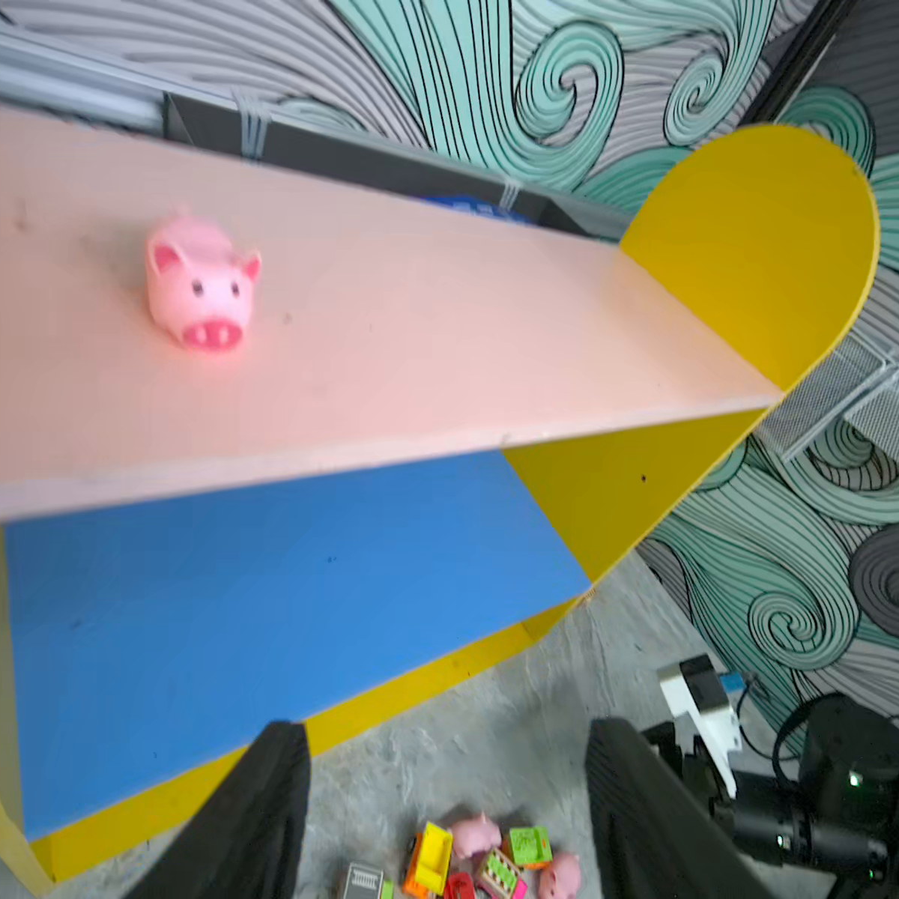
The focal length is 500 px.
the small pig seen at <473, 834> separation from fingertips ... 44.9 centimetres
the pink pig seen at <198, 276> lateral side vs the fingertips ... left
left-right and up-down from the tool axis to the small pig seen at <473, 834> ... 2.5 centimetres right / 40.1 centimetres down
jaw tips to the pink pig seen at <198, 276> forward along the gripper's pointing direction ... 9.6 centimetres
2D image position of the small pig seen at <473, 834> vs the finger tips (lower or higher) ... lower
